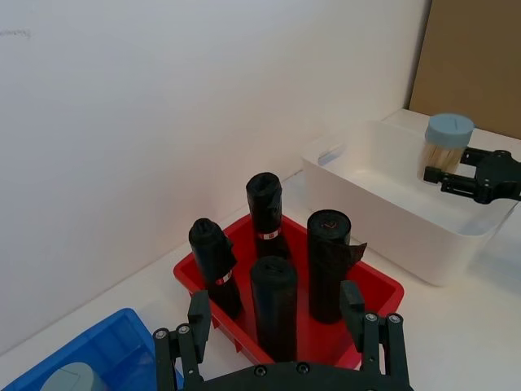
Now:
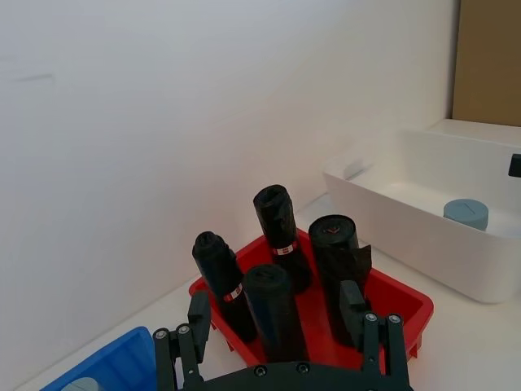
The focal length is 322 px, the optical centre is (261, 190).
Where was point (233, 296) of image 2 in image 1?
[224, 280]
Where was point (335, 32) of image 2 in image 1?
[324, 17]
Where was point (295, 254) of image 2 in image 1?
[278, 239]
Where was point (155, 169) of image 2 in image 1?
[138, 145]
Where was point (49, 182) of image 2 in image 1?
[22, 155]
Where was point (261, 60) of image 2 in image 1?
[253, 38]
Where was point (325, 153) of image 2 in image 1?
[299, 135]
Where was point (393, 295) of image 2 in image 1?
[368, 280]
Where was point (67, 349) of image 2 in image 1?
[34, 328]
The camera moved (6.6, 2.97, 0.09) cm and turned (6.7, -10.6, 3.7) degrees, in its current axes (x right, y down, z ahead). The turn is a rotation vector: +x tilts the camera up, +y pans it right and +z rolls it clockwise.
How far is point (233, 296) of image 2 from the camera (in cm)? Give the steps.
Same point in image 1: (224, 280)
Lens distortion: small
Corrected for the turn = (224, 280) rotated by (-6.7, 10.6, -3.7) degrees = (291, 322)
Shift in x = 291 - 233 = 58 px
Pixels from centre = 291 - 261 = 30 px
Depth = (focal length * move right - pixels from centre * move ahead) / shift = (322 * 6.6 - 30 * 0.09) / 58 = (2125.2 - 2.7) / 58 = 2122.5 / 58 = 36.6 cm
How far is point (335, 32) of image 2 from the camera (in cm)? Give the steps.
Same point in image 1: (324, 17)
Lens distortion: small
Corrected for the turn = (324, 17) rotated by (-6.7, 10.6, -3.7) degrees = (373, 50)
Shift in x = 373 - 335 = 38 px
Pixels from centre = 373 - 261 = 112 px
Depth = (focal length * move right - pixels from centre * move ahead) / shift = (322 * 6.6 - 112 * 0.09) / 38 = (2125.2 - 10.08) / 38 = 2115.12 / 38 = 55.7 cm
